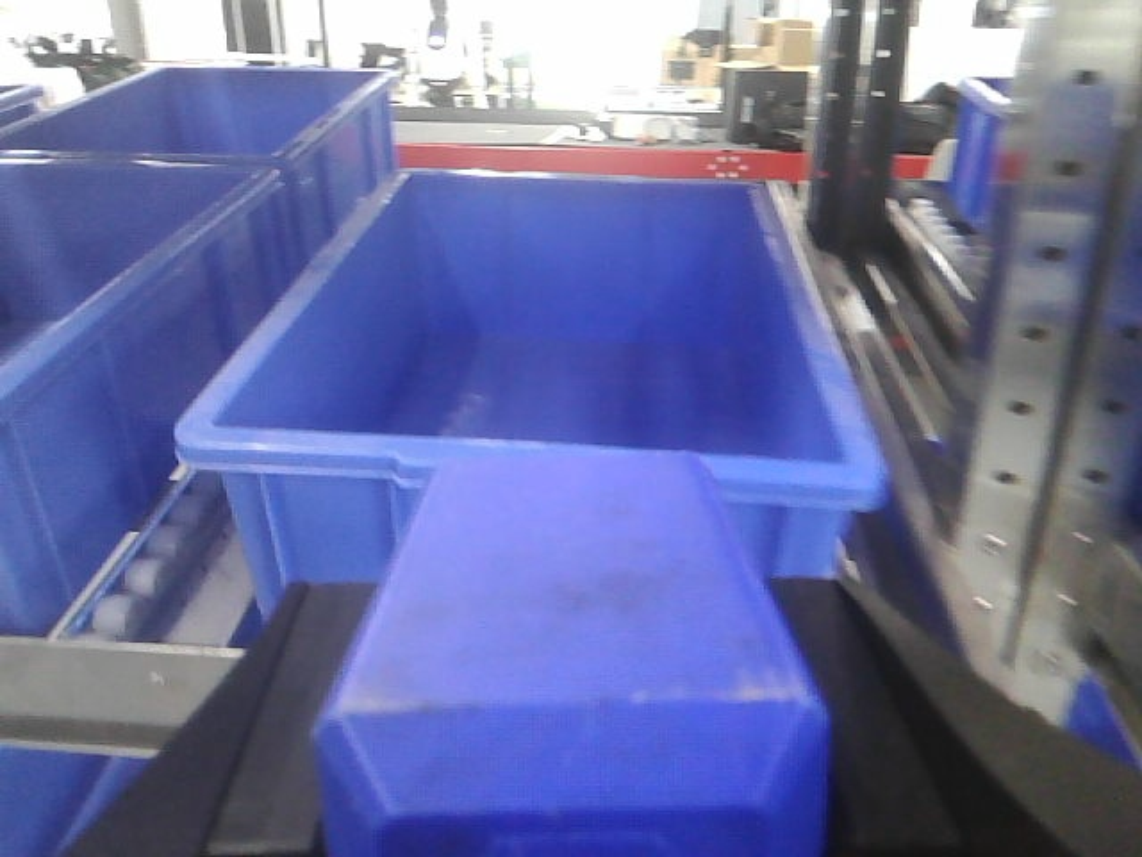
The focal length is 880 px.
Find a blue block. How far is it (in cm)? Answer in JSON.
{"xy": [571, 625], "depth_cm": 7.7}
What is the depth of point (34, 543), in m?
0.524
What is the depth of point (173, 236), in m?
0.658
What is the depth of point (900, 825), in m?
0.070
